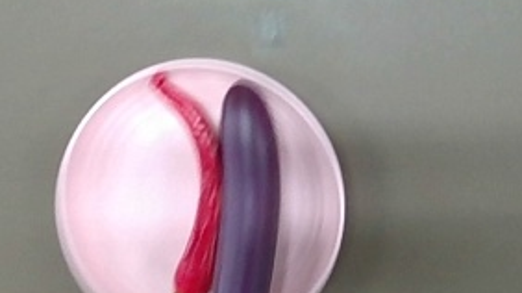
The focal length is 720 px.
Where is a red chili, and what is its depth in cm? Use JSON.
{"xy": [197, 264], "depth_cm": 48.7}
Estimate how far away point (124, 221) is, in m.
0.51
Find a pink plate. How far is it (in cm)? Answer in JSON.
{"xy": [128, 184], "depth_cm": 50.8}
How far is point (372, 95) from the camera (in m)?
0.50
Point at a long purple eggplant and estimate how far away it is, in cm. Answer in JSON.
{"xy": [247, 242], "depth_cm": 44.7}
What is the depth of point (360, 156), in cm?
50.1
